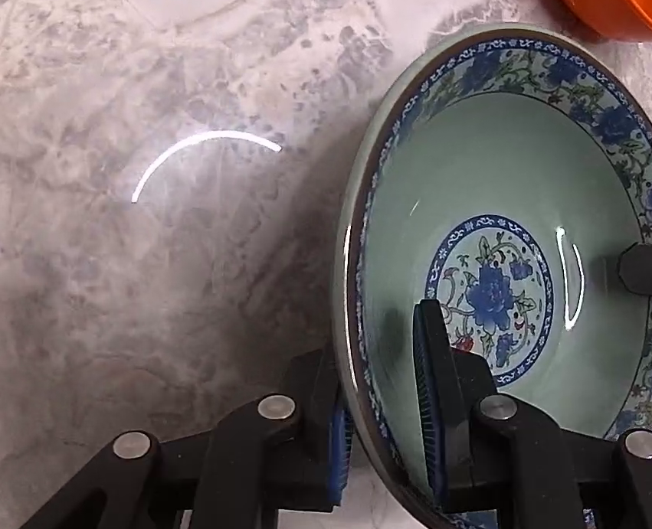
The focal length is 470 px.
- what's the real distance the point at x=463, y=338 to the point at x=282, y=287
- 60mm
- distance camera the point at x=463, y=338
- 148mm
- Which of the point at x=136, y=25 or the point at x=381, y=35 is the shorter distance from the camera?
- The point at x=136, y=25
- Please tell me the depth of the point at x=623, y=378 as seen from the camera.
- 155mm
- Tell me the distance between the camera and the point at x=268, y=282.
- 148mm
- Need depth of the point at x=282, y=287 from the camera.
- 150mm
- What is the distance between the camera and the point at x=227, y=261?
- 143mm
